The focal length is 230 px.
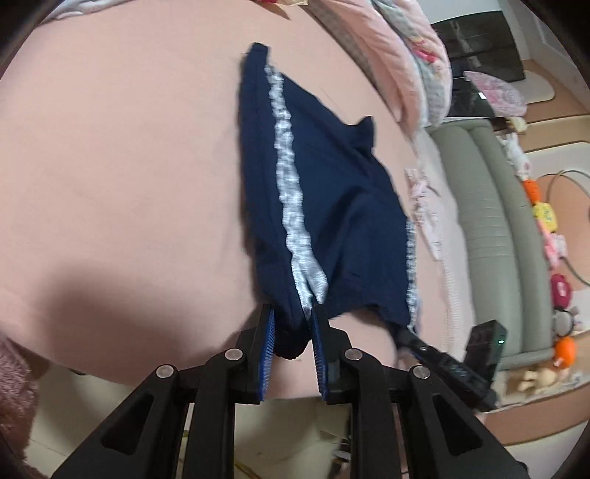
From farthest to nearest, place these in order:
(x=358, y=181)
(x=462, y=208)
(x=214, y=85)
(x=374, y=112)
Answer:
(x=462, y=208), (x=374, y=112), (x=358, y=181), (x=214, y=85)

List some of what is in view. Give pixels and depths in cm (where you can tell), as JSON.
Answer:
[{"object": "shorts", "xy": [325, 206], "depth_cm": 19.8}, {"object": "grey-green sofa", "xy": [490, 228]}]

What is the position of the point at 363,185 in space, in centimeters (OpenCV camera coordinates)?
(8.7, -8.0, 25.8)

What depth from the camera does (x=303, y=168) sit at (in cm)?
18.4

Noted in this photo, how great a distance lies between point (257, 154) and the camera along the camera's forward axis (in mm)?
140

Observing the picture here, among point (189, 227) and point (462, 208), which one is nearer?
point (189, 227)

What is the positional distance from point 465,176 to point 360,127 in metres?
1.176

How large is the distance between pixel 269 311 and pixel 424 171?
932mm

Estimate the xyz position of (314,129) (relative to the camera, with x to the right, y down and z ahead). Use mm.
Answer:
(24, -128, 213)

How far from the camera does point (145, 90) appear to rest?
0.094 metres

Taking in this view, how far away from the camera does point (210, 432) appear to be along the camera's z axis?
4.1 cm

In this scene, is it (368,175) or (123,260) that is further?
(368,175)

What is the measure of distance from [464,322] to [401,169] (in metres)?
0.617

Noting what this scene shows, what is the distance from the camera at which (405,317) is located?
263 millimetres

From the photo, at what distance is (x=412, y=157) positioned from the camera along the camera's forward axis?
684mm

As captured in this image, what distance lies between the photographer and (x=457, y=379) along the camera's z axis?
0.164 m

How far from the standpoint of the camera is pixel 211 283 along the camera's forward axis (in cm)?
11.4
